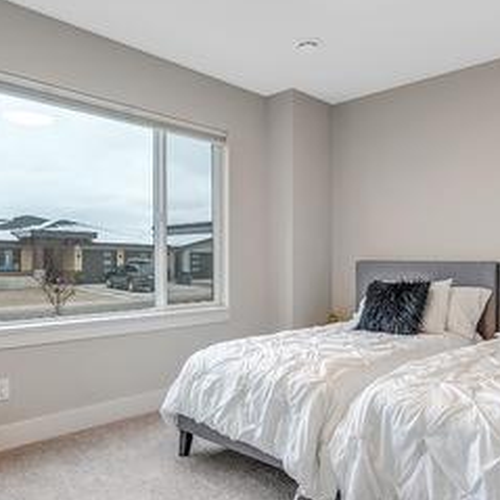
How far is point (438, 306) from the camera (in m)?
3.40
